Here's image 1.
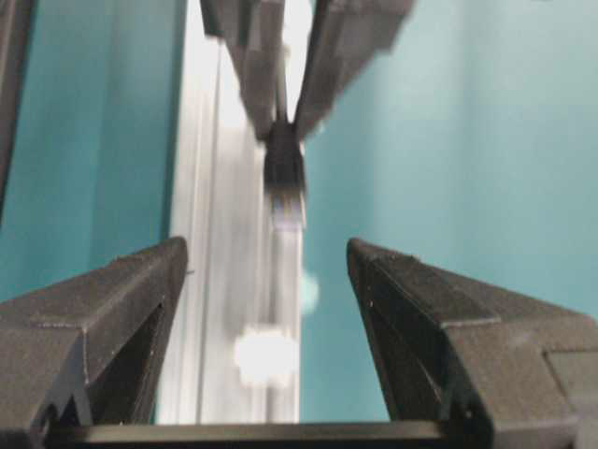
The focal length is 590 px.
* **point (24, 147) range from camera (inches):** 11.7
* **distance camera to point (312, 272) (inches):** 11.3
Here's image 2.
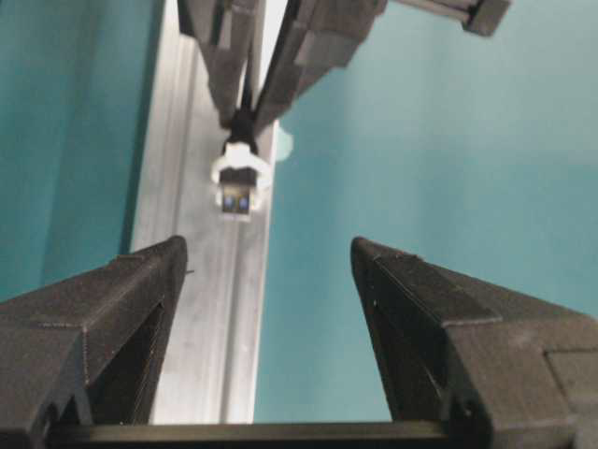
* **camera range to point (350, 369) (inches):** 11.0
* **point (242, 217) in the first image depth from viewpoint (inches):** 10.7
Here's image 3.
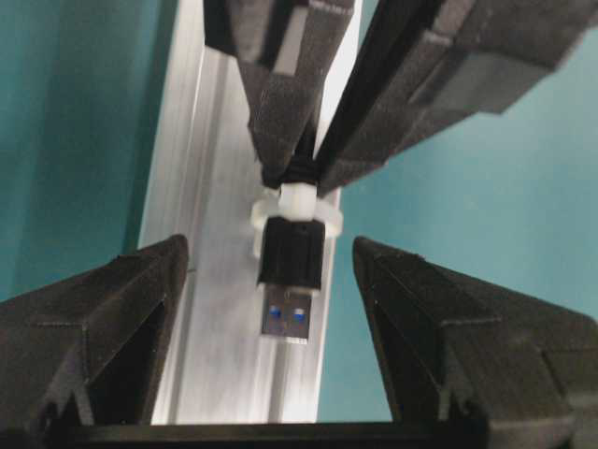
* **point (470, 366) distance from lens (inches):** 3.0
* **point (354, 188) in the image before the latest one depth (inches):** 11.9
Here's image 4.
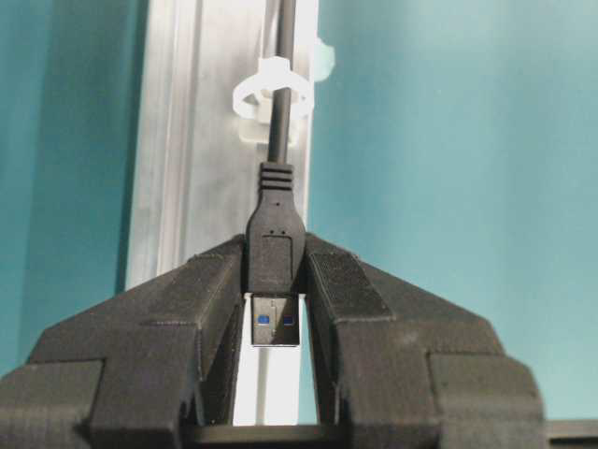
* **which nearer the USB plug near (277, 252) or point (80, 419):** point (80, 419)
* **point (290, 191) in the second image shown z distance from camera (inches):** 11.7
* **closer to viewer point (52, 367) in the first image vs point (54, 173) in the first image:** point (52, 367) in the first image
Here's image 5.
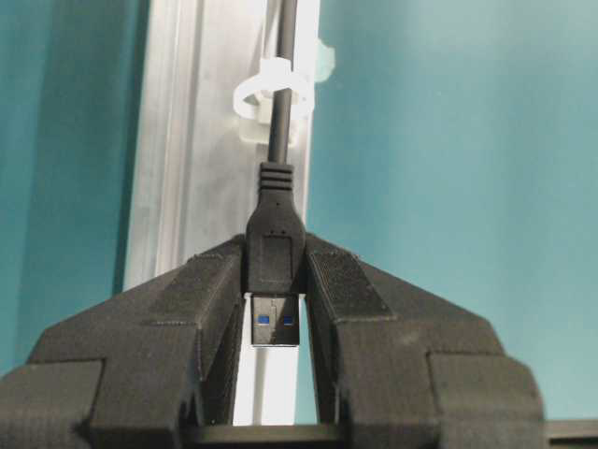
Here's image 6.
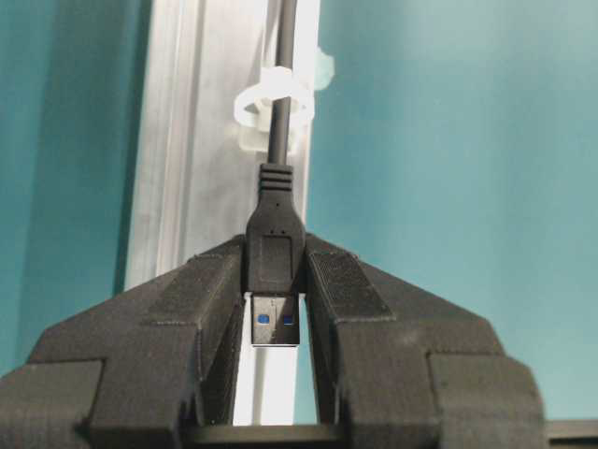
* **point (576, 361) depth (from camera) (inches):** 9.1
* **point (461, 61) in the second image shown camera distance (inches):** 12.9
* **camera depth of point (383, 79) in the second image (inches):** 12.5
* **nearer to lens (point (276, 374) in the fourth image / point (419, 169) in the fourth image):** point (276, 374) in the fourth image
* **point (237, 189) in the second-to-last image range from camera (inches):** 7.9
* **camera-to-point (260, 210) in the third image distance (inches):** 6.3
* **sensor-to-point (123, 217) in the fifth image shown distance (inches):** 8.6
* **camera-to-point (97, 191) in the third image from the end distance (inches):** 8.7
